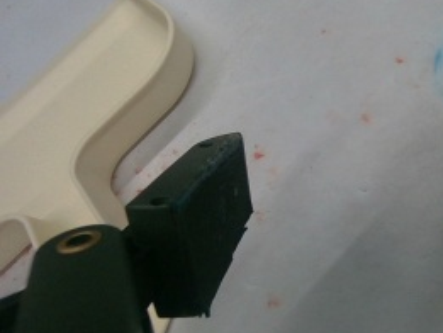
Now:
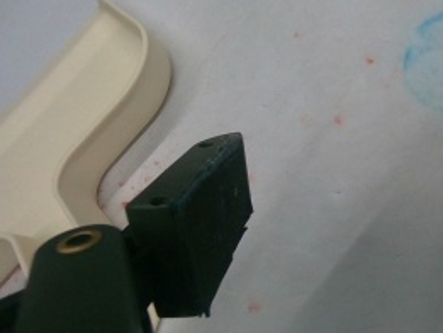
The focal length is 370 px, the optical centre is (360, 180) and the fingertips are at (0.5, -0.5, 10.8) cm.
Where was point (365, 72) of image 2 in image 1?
[394, 71]
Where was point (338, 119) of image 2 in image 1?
[365, 117]
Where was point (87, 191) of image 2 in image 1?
[102, 176]
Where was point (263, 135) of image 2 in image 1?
[287, 128]
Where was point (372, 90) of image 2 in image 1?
[401, 90]
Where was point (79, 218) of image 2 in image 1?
[95, 203]
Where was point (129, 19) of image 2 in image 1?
[155, 6]
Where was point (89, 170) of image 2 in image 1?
[105, 156]
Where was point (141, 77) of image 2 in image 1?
[165, 64]
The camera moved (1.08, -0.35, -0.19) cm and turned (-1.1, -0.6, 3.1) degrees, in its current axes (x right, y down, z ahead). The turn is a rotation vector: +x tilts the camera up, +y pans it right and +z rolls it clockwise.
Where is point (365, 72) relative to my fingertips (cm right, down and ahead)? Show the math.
Match in image 1: (394, 71)
Lens distortion: small
Corrected for the turn = (394, 71) rotated by (1.1, 0.6, -3.1) degrees = (392, 61)
Parallax in x = 392 - 365 = 27 px
Pixels from centre = 392 - 360 = 32 px
Depth = (focal length · move right - pixels from centre · move ahead) / parallax = (370 · 1.08 - 32 · (-0.19)) / 27 = (399.6 - (-6.08)) / 27 = 405.68 / 27 = 15.0 cm
Right of the camera = (x - centre x) · depth / focal length = (365 - 360) · 15.0 / 370 = 0.2 cm
Down from the camera = (y - centre y) · depth / focal length = (72 - 180) · 15.0 / 370 = -4.4 cm
Offset = (right, down, depth) - fingertips = (0.2, -4.4, 15.0) - (0.5, -0.5, 10.8) = (-0.3, -3.9, 4.2) cm
Between the fingers? no
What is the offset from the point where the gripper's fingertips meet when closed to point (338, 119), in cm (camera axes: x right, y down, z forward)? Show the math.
Match in image 1: (365, 117)
Lens distortion: small
Corrected for the turn = (365, 117) rotated by (1.1, 0.6, -3.1) degrees = (365, 109)
Parallax in x = 365 - 338 = 27 px
Pixels from centre = 365 - 360 = 5 px
Depth = (focal length · move right - pixels from centre · move ahead) / parallax = (370 · 1.08 - 5 · (-0.19)) / 27 = (399.6 - (-0.95)) / 27 = 400.55 / 27 = 14.8 cm
Right of the camera = (x - centre x) · depth / focal length = (338 - 360) · 14.8 / 370 = -0.9 cm
Down from the camera = (y - centre y) · depth / focal length = (119 - 180) · 14.8 / 370 = -2.4 cm
Offset = (right, down, depth) - fingertips = (-0.9, -2.4, 14.8) - (0.5, -0.5, 10.8) = (-1.4, -1.9, 4.0) cm
Between the fingers? no
